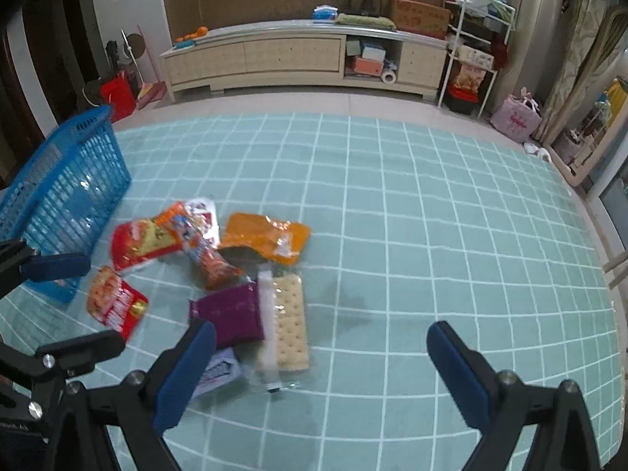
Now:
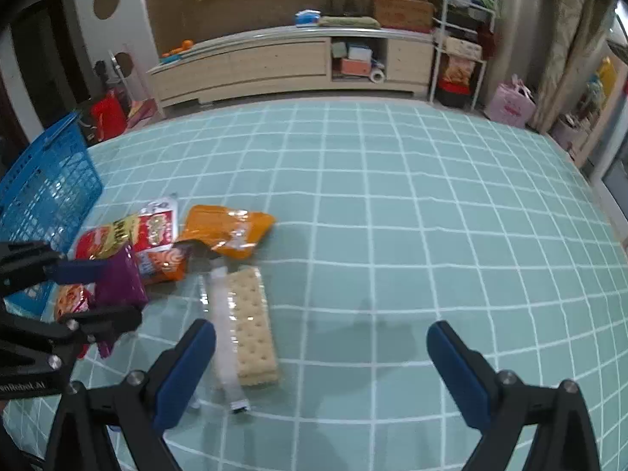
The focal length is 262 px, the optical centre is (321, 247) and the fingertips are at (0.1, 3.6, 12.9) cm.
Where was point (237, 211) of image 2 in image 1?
[277, 221]
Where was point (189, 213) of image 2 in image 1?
[230, 218]
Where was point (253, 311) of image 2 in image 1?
[293, 312]
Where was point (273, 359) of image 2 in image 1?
[306, 352]
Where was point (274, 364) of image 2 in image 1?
[307, 357]
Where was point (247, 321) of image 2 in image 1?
[287, 320]
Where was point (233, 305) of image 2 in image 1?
[276, 306]
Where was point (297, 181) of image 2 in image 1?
[326, 195]
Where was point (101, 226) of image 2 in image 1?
[137, 221]
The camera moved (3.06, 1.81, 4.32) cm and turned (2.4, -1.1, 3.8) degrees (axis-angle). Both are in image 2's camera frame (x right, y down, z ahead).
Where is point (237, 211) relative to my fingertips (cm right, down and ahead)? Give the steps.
Match in image 1: (277, 221)
Lens distortion: small
Without the rotation = (277, 221) rotated by (-2.4, 1.1, -3.8) degrees = (281, 235)
Parallax in x = 281 - 237 = 44 px
Pixels from centre = 281 - 321 = -40 px
Depth = (focal length × move right - pixels from centre × move ahead) / parallax = (262 × 3.06 - (-40) × 4.32) / 44 = (801.72 - (-172.8)) / 44 = 974.52 / 44 = 22.1 cm
Right of the camera ≈ -7.4 cm
Down from the camera ≈ -3.1 cm
From the fingertips = (right, down, depth) - fingertips = (-7.4, -3.1, 22.1) - (0.1, 3.6, 12.9) = (-7.5, -6.7, 9.2) cm
Between the fingers? no
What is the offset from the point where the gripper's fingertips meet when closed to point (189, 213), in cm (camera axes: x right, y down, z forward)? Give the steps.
Match in image 1: (230, 218)
Lens distortion: too large to triangulate
Estimated depth ≈ 22.0 cm
Right of the camera ≈ -12.3 cm
Down from the camera ≈ -3.2 cm
From the fingertips = (right, down, depth) - fingertips = (-12.3, -3.2, 22.0) - (0.1, 3.6, 12.9) = (-12.4, -6.8, 9.1) cm
Between the fingers? no
